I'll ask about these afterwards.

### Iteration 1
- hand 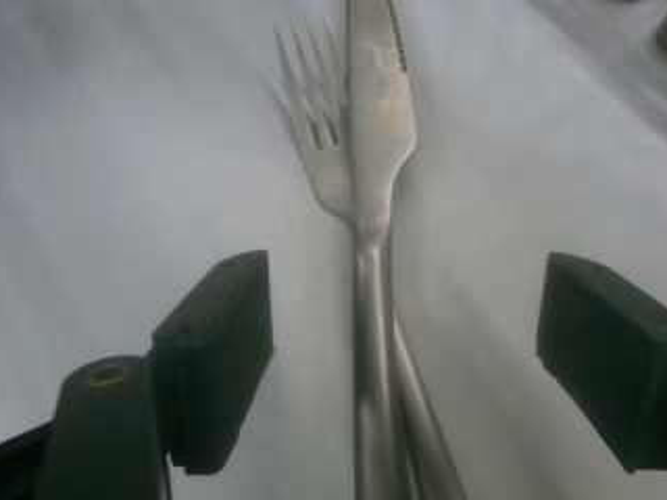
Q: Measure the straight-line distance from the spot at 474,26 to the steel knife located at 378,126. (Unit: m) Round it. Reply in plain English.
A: They're about 0.06m apart.
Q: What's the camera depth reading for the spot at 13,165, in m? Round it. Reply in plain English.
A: The depth is 0.18m.

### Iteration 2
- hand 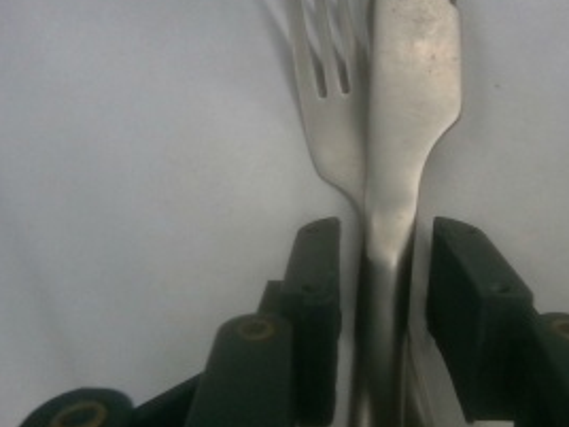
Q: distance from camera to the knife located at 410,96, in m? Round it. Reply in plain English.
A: 0.10m, roughly.
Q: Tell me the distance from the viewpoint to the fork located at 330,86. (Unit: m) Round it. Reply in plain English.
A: The depth is 0.12m.
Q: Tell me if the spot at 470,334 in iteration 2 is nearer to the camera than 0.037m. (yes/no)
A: no
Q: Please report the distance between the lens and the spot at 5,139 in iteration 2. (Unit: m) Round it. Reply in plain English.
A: Somewhere near 0.13m.
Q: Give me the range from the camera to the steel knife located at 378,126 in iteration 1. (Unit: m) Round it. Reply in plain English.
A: About 0.14m from the camera.
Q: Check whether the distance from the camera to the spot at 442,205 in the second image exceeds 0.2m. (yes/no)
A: no
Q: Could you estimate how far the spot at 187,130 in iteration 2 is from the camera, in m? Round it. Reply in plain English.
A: The depth is 0.13m.
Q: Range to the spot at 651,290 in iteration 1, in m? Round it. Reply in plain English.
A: The camera is 0.13m from the spot at 651,290 in iteration 1.
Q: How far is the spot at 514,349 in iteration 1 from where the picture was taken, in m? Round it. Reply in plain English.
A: The spot at 514,349 in iteration 1 sits about 0.13m away.
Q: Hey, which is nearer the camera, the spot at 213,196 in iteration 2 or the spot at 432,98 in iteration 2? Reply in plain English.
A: The spot at 432,98 in iteration 2 is closer.
